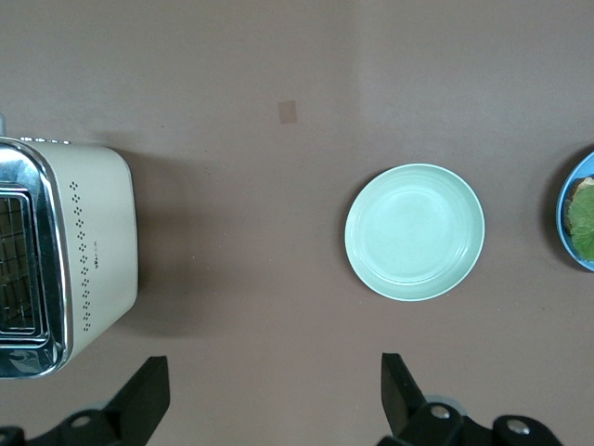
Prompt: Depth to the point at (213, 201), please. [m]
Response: 0.521 meters

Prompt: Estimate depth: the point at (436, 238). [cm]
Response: 52.4 centimeters

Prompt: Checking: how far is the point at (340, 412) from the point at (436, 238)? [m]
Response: 0.320 meters

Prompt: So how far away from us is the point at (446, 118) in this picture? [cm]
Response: 50.1 centimeters

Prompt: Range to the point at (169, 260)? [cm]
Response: 53.6 centimeters

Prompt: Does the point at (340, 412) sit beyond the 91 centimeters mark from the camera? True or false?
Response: false

